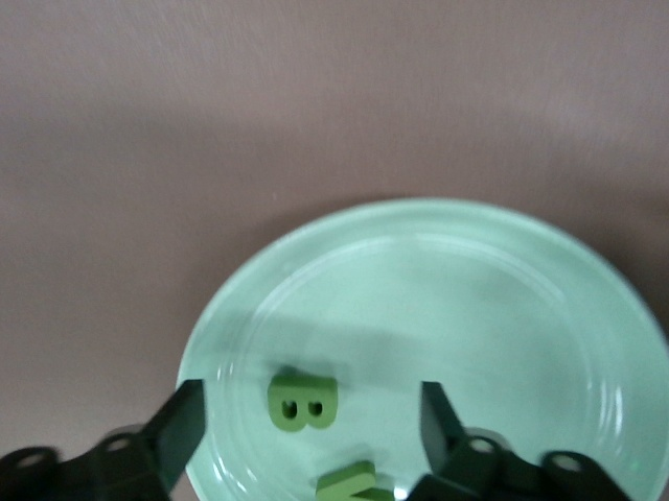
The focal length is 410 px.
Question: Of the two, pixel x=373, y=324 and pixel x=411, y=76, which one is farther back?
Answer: pixel x=373, y=324

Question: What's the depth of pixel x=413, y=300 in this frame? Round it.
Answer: 0.17 metres

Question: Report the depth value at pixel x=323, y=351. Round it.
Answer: 0.18 metres

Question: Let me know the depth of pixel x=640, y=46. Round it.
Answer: 0.14 metres

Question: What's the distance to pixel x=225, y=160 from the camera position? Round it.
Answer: 0.16 metres

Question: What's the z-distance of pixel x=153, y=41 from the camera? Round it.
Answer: 0.15 metres

